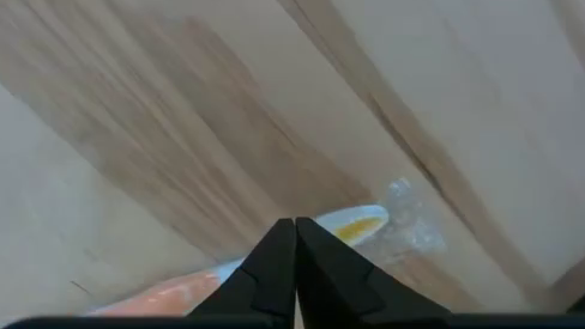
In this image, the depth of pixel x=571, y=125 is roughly 16.2cm.
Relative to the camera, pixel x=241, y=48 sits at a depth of 13.4cm.
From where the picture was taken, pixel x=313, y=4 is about 13.7cm away.
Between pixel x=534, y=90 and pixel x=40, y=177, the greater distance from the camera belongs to pixel x=534, y=90.
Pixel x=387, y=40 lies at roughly 14.3cm from the camera.
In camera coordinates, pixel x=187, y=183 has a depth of 13.8cm.
